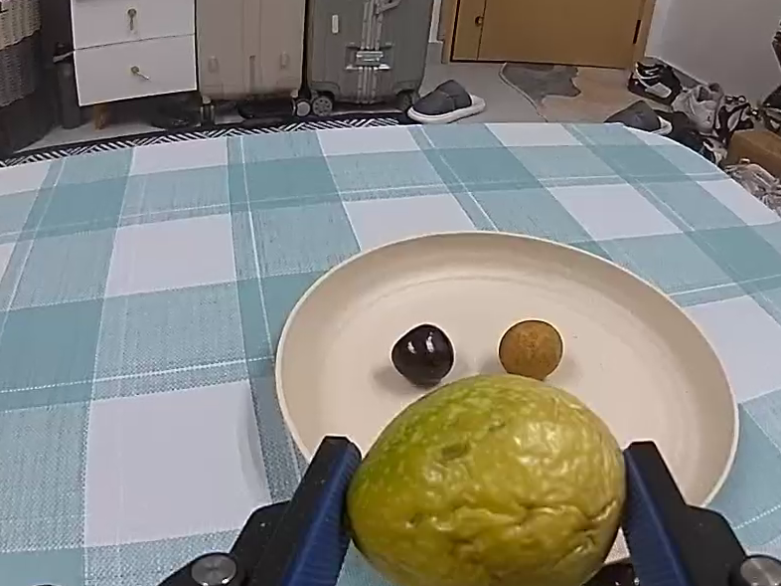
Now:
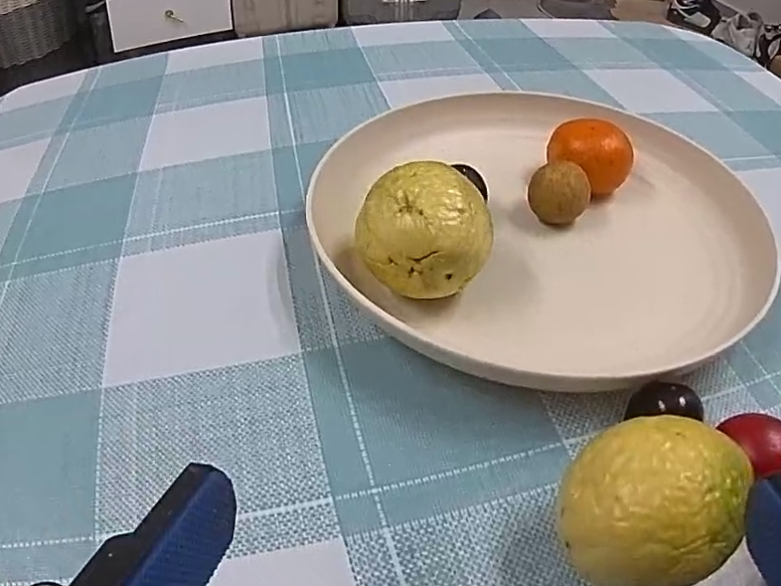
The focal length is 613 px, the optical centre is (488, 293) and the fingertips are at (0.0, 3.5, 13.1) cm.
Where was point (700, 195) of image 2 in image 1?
[659, 344]
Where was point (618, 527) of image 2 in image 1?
out of view
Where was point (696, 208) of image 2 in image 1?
[655, 357]
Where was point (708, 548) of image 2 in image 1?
out of view
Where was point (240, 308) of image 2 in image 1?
[213, 470]
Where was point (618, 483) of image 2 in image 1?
out of view
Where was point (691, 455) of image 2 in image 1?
out of view
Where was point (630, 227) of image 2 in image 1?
[593, 381]
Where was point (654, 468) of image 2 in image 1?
out of view
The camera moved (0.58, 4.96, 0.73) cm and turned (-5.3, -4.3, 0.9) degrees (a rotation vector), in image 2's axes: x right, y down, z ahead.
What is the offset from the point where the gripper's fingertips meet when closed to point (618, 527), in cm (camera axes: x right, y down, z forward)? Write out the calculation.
Match in image 1: out of view, so can't triangulate
Estimated depth: about 14.7 cm
Right of the camera: about 3.4 cm
Down from the camera: about 6.0 cm
From the fingertips = (right, down, depth) - fingertips = (3.4, 6.0, 14.7) - (0.0, 3.5, 13.1) = (3.4, 2.5, 1.6) cm
Would closing now pinch that exact spot? no
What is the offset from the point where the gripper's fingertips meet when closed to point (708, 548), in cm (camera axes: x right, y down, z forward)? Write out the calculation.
Match in image 1: out of view, so can't triangulate
Estimated depth: about 14.4 cm
Right of the camera: about 5.8 cm
Down from the camera: about 6.7 cm
From the fingertips = (right, down, depth) - fingertips = (5.8, 6.7, 14.4) - (0.0, 3.5, 13.1) = (5.8, 3.2, 1.3) cm
Would closing now pinch that exact spot? no
